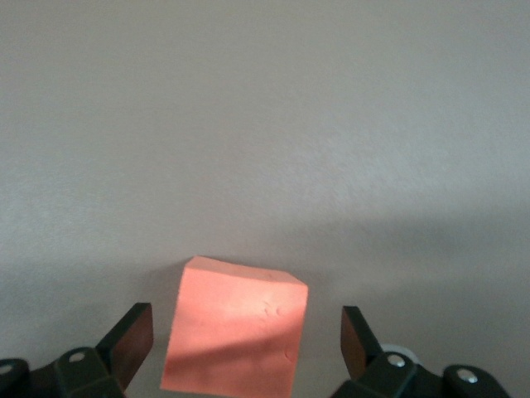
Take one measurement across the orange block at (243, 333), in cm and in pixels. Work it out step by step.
True size ≈ 6.0 cm
Opposite edges: (173, 321), (298, 343)
Size in pixels = √((298 - 173)² + (343 - 321)²) = 127 px
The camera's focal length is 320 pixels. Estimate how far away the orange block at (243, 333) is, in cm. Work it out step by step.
Depth = focal length · true size / size in pixels = 320 · 6.0 / 127 = 15.1 cm
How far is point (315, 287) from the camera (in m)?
0.217
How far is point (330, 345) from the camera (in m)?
0.215
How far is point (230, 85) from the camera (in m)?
0.220
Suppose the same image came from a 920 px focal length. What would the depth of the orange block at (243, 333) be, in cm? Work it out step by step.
Depth = focal length · true size / size in pixels = 920 · 6.0 / 127 = 43.5 cm
